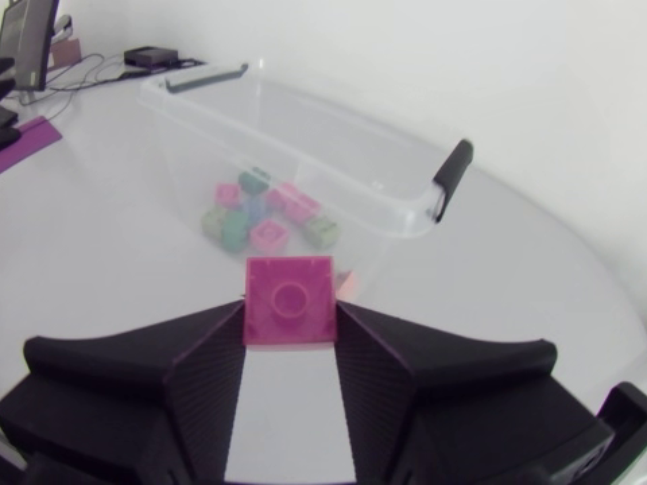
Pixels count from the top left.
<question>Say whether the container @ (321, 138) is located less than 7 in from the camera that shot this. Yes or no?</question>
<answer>no</answer>
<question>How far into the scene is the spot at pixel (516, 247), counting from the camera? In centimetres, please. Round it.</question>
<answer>about 45 cm</answer>
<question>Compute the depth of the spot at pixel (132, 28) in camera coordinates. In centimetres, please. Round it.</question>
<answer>about 96 cm</answer>
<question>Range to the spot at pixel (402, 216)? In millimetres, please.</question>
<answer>about 150 mm</answer>
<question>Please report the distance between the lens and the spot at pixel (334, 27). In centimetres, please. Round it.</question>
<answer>about 61 cm</answer>
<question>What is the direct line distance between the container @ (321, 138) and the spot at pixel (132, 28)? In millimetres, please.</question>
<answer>about 1365 mm</answer>
